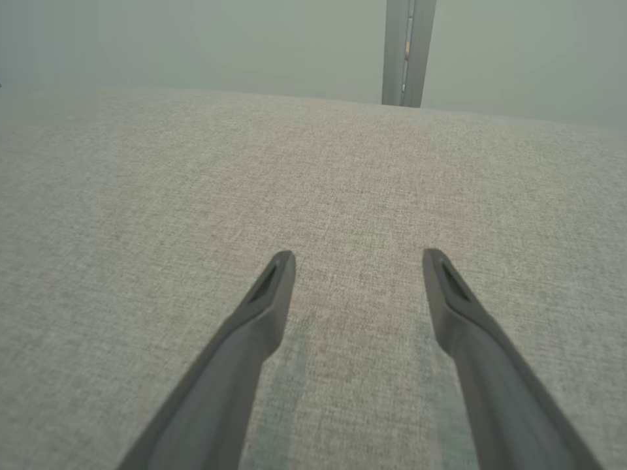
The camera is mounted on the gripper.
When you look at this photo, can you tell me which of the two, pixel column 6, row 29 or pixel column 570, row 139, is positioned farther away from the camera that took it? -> pixel column 6, row 29
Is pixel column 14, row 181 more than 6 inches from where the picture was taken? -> Yep.
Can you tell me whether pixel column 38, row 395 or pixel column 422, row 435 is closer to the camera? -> pixel column 422, row 435
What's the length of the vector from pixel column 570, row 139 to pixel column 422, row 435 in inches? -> 10.5
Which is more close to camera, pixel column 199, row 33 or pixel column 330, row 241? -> pixel column 330, row 241
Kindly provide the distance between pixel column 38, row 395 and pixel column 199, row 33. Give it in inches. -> 26.5
